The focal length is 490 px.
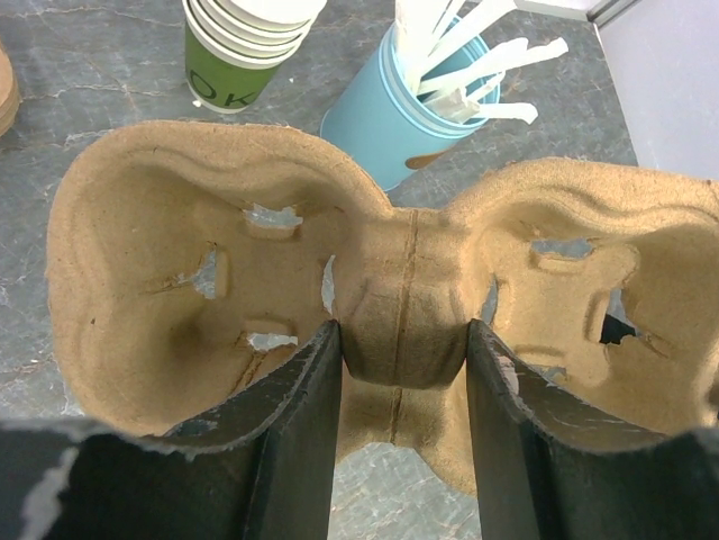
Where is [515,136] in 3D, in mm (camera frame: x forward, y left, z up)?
(618, -204, 174)

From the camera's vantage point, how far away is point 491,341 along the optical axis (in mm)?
118

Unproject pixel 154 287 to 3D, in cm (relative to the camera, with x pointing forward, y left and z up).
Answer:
(16.3, 6.5, -0.6)

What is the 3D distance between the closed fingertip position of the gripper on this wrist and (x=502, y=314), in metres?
0.035

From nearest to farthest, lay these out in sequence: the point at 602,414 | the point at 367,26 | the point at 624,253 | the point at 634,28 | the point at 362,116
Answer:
the point at 602,414, the point at 624,253, the point at 362,116, the point at 367,26, the point at 634,28

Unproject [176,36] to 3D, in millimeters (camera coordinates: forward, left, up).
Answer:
(461, 165, 213)

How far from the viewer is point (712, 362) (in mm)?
130

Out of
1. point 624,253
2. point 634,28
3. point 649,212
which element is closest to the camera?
point 649,212

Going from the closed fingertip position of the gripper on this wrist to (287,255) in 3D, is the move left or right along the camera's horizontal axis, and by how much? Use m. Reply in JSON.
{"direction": "left", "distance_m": 0.038}

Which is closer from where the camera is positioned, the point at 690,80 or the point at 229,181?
the point at 229,181

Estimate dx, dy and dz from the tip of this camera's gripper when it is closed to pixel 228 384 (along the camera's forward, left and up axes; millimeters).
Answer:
(25, 59, -20)

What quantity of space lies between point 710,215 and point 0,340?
42.7cm

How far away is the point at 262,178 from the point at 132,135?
0.035 m

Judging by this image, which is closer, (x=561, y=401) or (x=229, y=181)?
(x=561, y=401)

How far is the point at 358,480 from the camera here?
44.6 cm

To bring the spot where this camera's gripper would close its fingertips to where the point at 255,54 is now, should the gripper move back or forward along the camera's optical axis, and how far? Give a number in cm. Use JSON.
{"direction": "forward", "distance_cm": 21.2}

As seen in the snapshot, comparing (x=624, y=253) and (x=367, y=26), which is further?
(x=367, y=26)

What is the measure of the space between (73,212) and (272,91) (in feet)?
1.262

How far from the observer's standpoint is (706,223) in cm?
12.1

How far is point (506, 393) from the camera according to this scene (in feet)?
0.286

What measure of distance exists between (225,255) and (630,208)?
0.424 feet

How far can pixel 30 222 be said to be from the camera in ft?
1.270

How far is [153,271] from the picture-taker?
6.37 inches

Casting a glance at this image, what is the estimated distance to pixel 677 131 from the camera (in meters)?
0.693

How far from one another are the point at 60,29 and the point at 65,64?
3.1cm

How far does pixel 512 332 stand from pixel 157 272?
11.8 centimetres

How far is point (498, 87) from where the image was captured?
40.3cm
